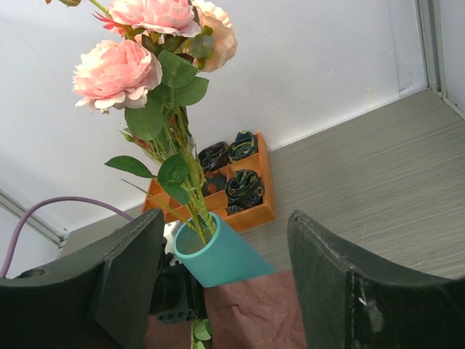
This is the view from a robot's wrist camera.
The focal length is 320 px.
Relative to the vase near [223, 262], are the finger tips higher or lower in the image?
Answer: higher
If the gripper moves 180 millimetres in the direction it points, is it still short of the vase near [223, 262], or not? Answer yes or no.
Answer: no
